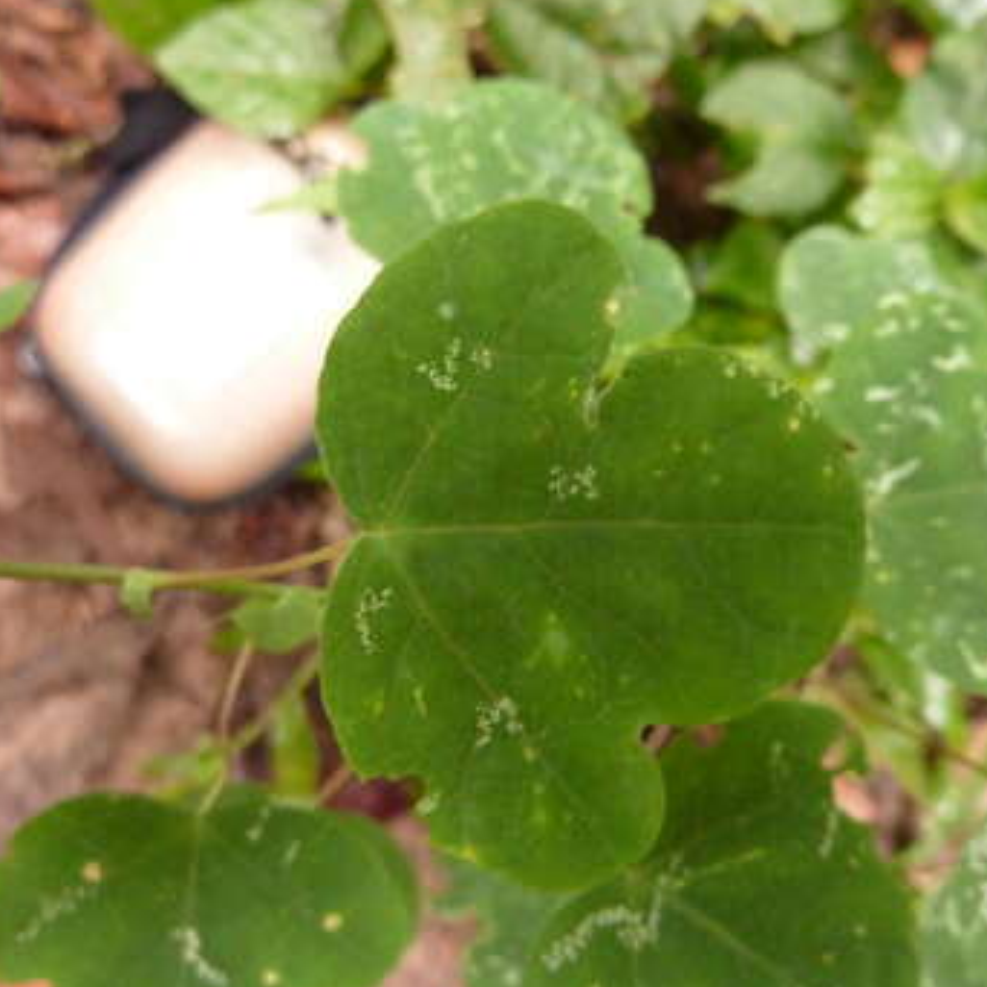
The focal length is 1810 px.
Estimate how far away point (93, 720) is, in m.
0.26
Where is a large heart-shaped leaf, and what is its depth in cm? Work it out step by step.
Pixel: (558, 544)
Endpoints: (523, 209), (593, 878)
Size in pixels = sqrt((593 - 523)^2 + (878 - 209)^2) = 673 px
Actual size ≈ 5.8 cm
Distance from the camera = focal length * actual size / size in pixels = 1810 * 5.8 / 673 = 15.6 cm
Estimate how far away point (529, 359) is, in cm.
15.3
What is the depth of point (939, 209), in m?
0.27
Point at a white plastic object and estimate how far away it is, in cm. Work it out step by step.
Pixel: (203, 313)
Endpoints: (145, 480), (264, 145)
Size in pixels = sqrt((264 - 145)^2 + (480 - 145)^2) = 356 px
Actual size ≈ 4.8 cm
Distance from the camera = focal length * actual size / size in pixels = 1810 * 4.8 / 356 = 24.4 cm
